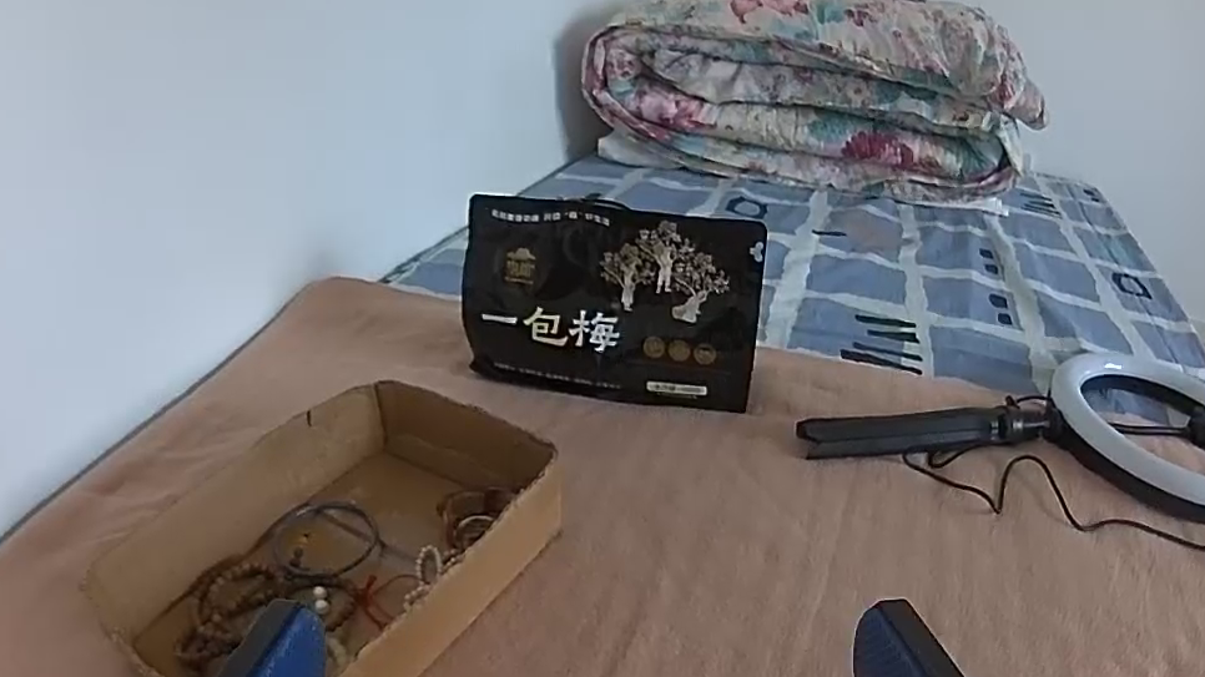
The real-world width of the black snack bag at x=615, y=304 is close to 15.1 centimetres.
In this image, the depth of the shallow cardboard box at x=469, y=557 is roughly 38.1 centimetres.
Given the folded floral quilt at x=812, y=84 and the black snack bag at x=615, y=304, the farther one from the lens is the folded floral quilt.
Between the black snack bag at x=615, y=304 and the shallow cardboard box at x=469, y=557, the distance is 26.5 centimetres.
